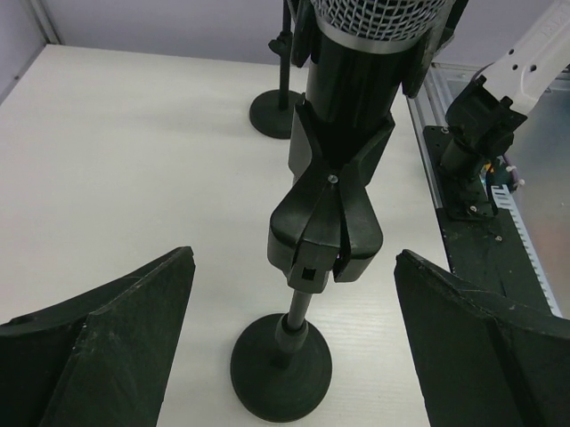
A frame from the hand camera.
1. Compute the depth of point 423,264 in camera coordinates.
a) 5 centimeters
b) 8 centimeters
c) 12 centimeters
c) 12 centimeters
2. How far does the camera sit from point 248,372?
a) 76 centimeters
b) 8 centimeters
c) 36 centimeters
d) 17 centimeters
c) 36 centimeters
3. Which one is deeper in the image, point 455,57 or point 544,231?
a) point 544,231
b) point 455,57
b) point 455,57
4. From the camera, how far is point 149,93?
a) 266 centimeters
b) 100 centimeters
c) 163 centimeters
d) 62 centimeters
d) 62 centimeters
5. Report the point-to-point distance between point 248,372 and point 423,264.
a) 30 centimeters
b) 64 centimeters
a) 30 centimeters
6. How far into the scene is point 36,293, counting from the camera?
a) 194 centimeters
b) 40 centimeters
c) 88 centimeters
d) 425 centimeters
b) 40 centimeters
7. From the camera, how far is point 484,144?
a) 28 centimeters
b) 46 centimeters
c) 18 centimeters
b) 46 centimeters
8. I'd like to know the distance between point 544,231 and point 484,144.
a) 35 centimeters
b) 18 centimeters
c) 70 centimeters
b) 18 centimeters
